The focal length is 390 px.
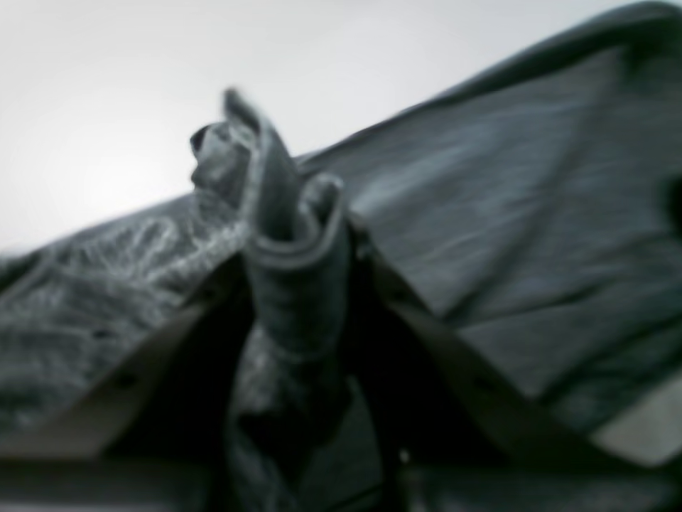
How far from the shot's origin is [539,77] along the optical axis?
229mm

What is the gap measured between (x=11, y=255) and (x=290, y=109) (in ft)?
0.48

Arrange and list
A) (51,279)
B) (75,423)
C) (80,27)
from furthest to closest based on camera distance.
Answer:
1. (80,27)
2. (51,279)
3. (75,423)

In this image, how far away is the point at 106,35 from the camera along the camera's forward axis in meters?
0.19

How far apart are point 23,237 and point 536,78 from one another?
0.907 ft

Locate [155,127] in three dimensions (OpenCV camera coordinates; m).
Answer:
(-0.092, -0.063, 0.183)

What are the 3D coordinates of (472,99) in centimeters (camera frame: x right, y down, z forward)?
(7.0, -8.5, 21.8)

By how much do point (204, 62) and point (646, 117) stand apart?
0.24 metres

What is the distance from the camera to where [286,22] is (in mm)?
212

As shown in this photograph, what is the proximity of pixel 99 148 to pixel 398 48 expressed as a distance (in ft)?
0.54

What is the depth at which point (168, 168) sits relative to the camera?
17.9cm

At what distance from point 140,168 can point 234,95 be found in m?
0.06

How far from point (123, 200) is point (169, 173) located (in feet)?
0.08

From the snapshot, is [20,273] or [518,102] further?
[518,102]

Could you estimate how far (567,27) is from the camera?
0.24 metres

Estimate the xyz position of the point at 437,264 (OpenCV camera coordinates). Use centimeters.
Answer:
(4.2, 0.4, 17.6)

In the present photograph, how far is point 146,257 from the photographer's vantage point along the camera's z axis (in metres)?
0.16

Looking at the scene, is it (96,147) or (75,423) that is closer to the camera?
(75,423)

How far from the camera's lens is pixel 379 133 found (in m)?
0.20

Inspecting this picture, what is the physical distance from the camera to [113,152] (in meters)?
0.18

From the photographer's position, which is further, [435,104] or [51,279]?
[435,104]

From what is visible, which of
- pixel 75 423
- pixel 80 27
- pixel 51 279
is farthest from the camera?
pixel 80 27

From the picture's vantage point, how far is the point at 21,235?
16.0 centimetres
